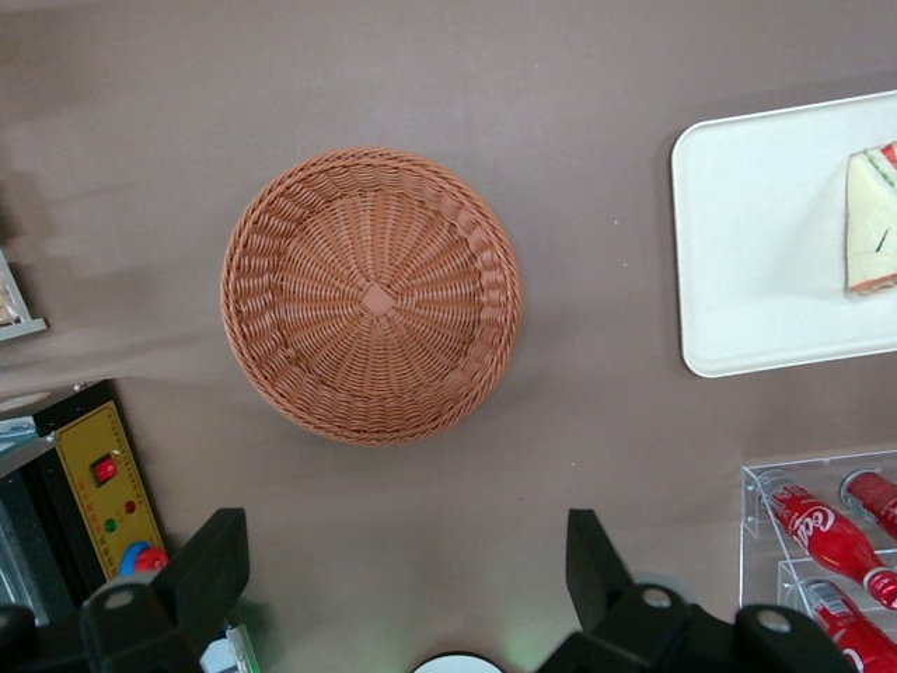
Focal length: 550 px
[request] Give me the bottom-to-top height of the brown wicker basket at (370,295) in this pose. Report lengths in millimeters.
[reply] 56
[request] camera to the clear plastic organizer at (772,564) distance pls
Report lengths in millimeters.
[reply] 655
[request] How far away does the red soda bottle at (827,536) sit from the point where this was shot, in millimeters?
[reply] 518
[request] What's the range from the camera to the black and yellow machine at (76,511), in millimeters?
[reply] 524
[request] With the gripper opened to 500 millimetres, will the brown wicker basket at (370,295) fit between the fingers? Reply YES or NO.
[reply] YES.
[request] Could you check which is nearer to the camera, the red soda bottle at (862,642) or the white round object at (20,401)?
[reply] red soda bottle
